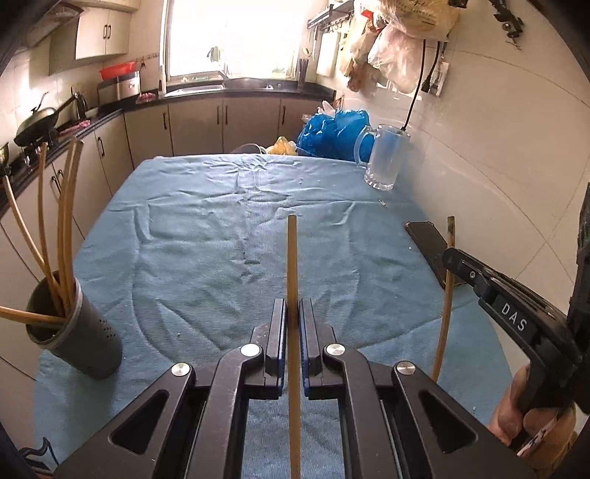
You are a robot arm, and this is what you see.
How far would I have to move to get from the surface at 346,273 to the surface at 118,344 in a straight line (centimeters)? 30.8 centimetres
The surface at 246,293 — depth (centimeters)? 26.9 centimetres
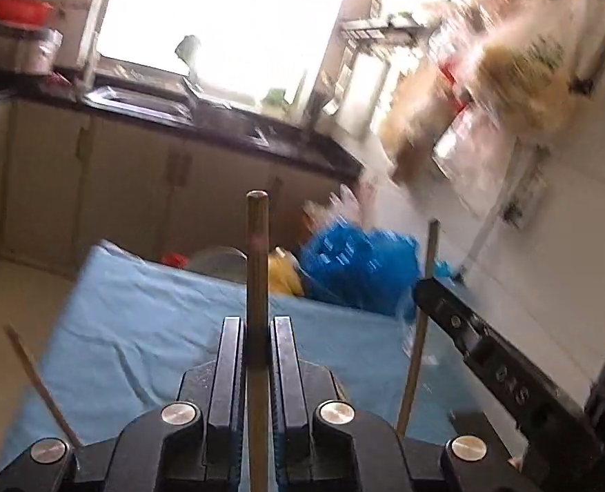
How far would I have to move to get from the surface at 450,30 to the surface at 63,351 in a straight line (centimeters)? 108.1 centimetres
The surface at 89,150 — depth (centimeters)? 145.4 centimetres
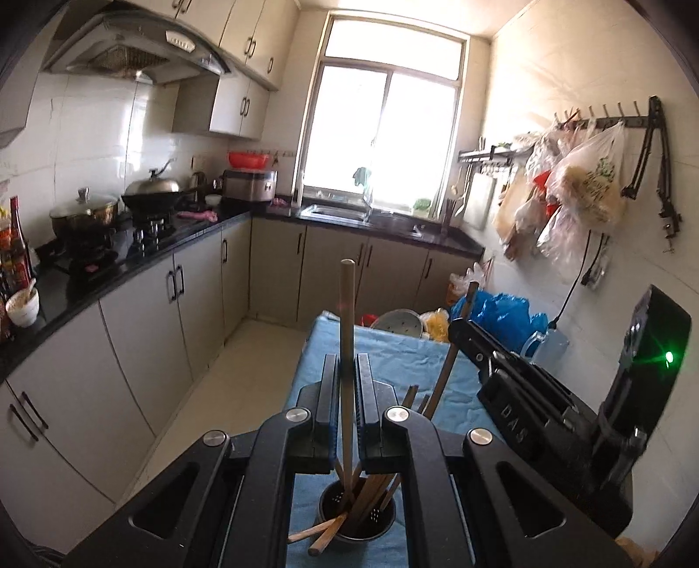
How far would I have to move to get from the surface at 502,176 to the surface at 454,113 in a straight line (centimeters)? 84.4 centimetres
The surface at 284,119 — depth (centimeters)? 173.3 centimetres
